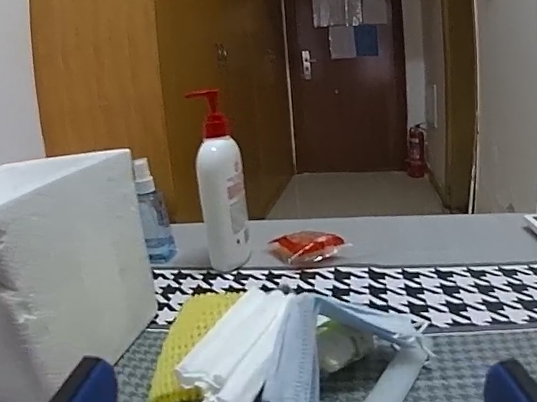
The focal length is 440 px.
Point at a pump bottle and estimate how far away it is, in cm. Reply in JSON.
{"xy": [220, 197], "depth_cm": 45.9}
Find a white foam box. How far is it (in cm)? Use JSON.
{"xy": [33, 277], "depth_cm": 24.4}
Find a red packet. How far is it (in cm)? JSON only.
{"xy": [311, 243], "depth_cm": 48.3}
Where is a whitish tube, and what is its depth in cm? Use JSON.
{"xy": [388, 388], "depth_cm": 27.2}
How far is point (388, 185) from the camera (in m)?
3.556
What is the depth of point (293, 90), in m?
3.832
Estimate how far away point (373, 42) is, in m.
3.582
